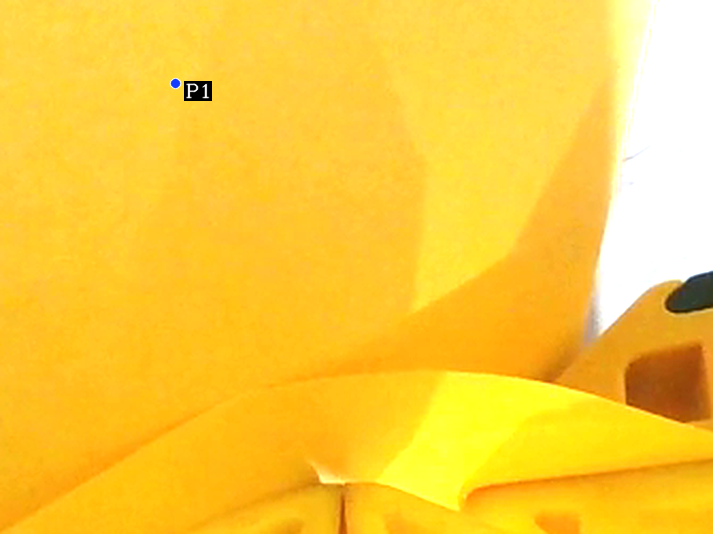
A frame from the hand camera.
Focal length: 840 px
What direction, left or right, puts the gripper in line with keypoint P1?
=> Left
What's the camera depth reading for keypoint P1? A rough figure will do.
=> About 6 cm
